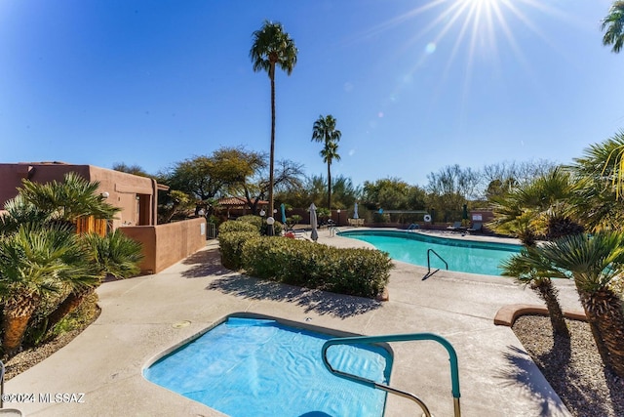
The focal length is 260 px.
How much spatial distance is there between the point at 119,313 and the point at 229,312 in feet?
7.36

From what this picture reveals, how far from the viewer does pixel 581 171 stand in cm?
402

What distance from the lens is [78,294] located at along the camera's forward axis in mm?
4180

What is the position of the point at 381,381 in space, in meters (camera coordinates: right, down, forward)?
(0.95, 2.36, 3.50)

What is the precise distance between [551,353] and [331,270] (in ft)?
13.1

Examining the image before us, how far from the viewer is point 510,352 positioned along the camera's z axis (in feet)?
12.0

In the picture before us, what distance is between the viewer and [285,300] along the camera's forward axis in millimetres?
5953

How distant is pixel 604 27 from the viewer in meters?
14.4

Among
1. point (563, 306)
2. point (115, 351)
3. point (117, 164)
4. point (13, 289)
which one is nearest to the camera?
point (13, 289)

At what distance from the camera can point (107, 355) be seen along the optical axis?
3.72 m

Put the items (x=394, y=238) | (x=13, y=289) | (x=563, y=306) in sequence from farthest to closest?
(x=394, y=238) > (x=563, y=306) > (x=13, y=289)

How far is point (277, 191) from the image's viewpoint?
27938mm

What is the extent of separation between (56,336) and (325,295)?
4.96m

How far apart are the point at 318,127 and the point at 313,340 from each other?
25.9 meters

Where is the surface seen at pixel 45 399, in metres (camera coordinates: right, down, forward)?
(-2.94, 2.11, 2.82)

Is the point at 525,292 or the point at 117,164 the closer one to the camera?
the point at 525,292

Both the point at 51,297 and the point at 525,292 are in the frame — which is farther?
the point at 525,292

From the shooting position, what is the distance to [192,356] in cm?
409

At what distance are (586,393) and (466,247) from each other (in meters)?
14.2

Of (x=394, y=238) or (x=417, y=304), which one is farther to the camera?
(x=394, y=238)

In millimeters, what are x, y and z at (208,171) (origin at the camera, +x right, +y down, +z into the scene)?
(-8354, -2981, 20578)

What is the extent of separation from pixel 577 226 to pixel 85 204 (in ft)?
26.0

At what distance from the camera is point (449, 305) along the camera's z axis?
5.50 metres
